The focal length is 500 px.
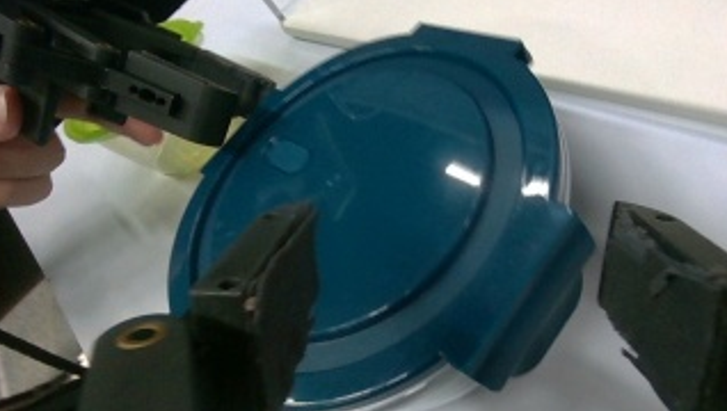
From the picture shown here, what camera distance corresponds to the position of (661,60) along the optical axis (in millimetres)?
197

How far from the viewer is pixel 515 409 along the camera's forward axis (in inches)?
6.60

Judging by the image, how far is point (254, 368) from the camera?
0.074 metres

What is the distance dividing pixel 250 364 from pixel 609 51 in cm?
21.1

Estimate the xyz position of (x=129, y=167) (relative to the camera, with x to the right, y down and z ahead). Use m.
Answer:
(-0.182, -0.029, 0.407)

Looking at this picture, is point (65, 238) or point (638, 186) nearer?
point (638, 186)

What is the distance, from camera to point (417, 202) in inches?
5.83

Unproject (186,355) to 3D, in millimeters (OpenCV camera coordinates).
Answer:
(-23, 19, 66)

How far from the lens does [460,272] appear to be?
12.9 cm

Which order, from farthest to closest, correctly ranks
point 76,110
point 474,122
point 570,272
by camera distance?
point 76,110 > point 474,122 > point 570,272

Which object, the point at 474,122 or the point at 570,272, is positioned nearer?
the point at 570,272

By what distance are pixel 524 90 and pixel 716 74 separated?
0.093m

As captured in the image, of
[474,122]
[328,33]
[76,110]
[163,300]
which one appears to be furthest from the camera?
[328,33]

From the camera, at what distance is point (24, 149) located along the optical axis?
248mm

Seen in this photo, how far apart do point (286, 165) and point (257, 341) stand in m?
0.121

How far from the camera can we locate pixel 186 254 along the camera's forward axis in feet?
0.627

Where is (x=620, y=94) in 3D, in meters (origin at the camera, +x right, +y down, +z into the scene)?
(0.109, -0.047, 0.202)

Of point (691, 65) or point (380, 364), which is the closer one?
point (380, 364)

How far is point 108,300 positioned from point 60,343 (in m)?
1.389

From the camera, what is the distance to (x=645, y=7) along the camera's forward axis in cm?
21.7

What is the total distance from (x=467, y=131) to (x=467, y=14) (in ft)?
0.505

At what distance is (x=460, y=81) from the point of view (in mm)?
170

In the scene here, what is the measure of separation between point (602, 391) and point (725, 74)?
0.428ft
